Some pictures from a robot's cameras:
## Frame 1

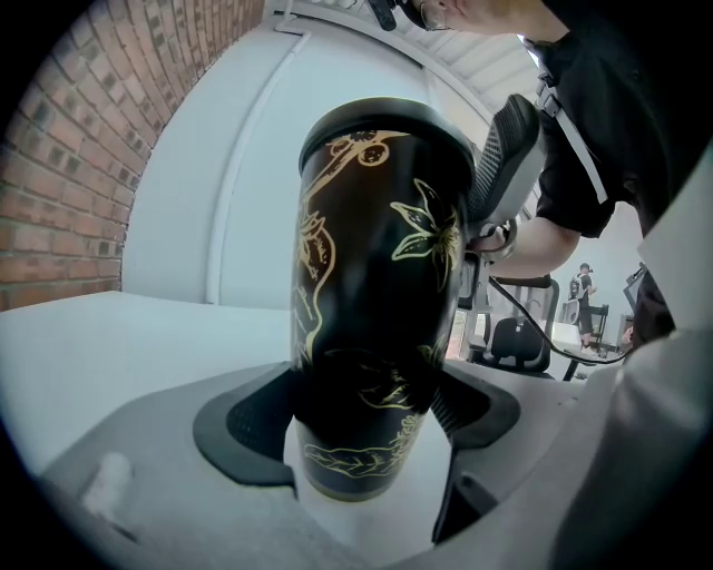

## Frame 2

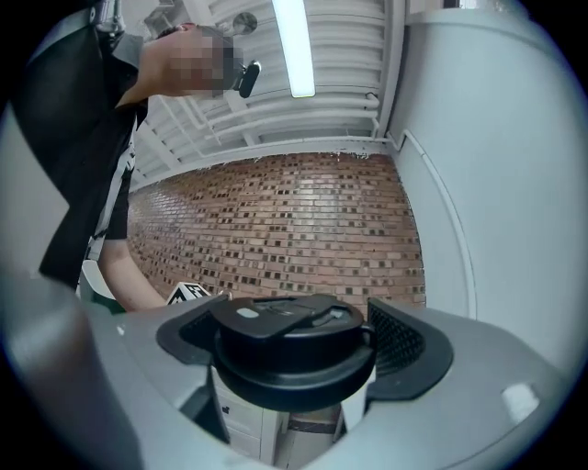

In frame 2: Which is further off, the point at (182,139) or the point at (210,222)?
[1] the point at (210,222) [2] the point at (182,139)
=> [2]
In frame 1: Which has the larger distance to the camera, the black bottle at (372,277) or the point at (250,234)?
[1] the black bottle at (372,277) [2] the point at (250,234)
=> [2]
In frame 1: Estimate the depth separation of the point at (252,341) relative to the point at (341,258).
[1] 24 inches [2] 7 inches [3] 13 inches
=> [3]
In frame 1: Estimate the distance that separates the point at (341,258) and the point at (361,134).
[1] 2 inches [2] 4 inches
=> [1]
